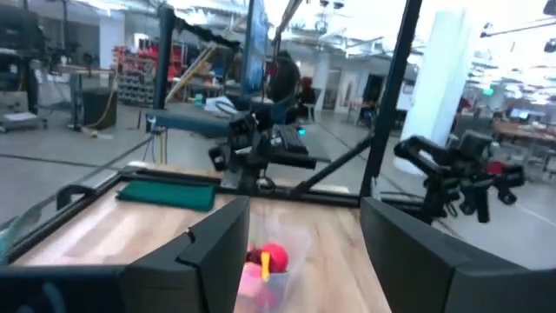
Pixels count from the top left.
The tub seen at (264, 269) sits 0.4 meters from the camera.
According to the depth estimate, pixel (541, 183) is 4.8 meters from the camera.
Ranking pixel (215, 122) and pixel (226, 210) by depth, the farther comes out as pixel (215, 122).
